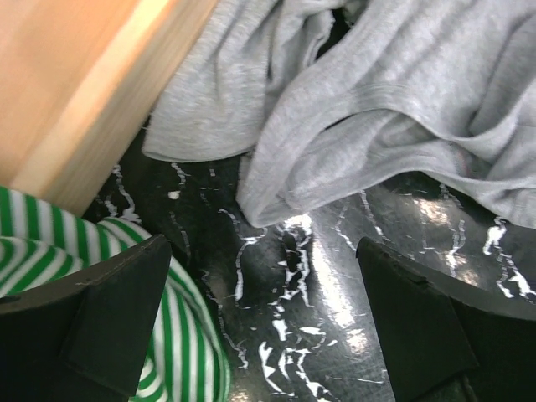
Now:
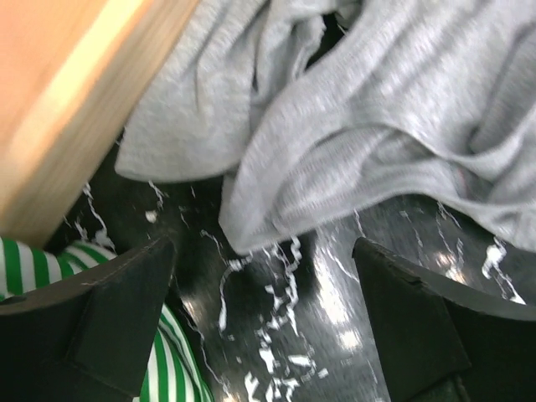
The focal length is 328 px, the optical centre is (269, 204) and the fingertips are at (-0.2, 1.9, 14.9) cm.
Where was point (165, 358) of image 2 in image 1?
[187, 323]
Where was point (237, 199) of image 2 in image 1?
[254, 174]
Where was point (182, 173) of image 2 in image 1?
[203, 154]
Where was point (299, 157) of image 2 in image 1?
[309, 139]
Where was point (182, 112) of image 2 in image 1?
[202, 99]
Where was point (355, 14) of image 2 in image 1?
[361, 10]
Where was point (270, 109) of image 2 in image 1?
[284, 94]
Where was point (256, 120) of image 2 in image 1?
[270, 106]
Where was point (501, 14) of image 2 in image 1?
[496, 6]
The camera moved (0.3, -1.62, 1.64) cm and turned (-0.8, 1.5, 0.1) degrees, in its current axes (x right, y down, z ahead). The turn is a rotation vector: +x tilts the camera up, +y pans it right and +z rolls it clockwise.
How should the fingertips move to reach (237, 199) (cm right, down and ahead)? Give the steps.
In image 1: (254, 174)
Lens distortion: small
Corrected for the turn = (254, 174) rotated by (0.8, -1.5, -0.1) degrees = (245, 169)
Parallax in y = 169 − 199 = -30 px
Pixels from centre = 169 − 204 = -35 px
Depth = (focal length × move down − pixels from centre × move ahead) ÷ parallax = (328 × (-1.62) − (-35) × 1.64) ÷ (-30) = (-531.36 − (-57.4)) ÷ (-30) = -473.96 ÷ (-30) = 15.8 cm
Right of the camera = (x − centre x) × depth ÷ focal length = (237 − 269) × 15.8 ÷ 328 = -1.5 cm
Down from the camera = (y − centre y) × depth ÷ focal length = (199 − 204) × 15.8 ÷ 328 = -0.2 cm
From the fingertips = (right, down, depth) − fingertips = (-1.5, -0.2, 15.8) − (-0.2, 1.9, 14.9) = (-1.3, -2.1, 0.9) cm
If I closed now, would that point be between the fingertips? no
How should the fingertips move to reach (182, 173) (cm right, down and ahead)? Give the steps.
In image 1: (203, 154)
Lens distortion: small
Corrected for the turn = (203, 154) rotated by (0.8, -1.5, -0.1) degrees = (194, 149)
Parallax in y = 149 − 173 = -24 px
Pixels from centre = 149 − 204 = -55 px
Depth = (focal length × move down − pixels from centre × move ahead) ÷ parallax = (328 × (-1.62) − (-55) × 1.64) ÷ (-24) = (-531.36 − (-90.2)) ÷ (-24) = -441.16 ÷ (-24) = 18.4 cm
Right of the camera = (x − centre x) × depth ÷ focal length = (182 − 269) × 18.4 ÷ 328 = -4.9 cm
Down from the camera = (y − centre y) × depth ÷ focal length = (173 − 204) × 18.4 ÷ 328 = -1.7 cm
From the fingertips = (right, down, depth) − fingertips = (-4.9, -1.7, 18.4) − (-0.2, 1.9, 14.9) = (-4.7, -3.6, 3.5) cm
If I closed now, would that point be between the fingertips? no
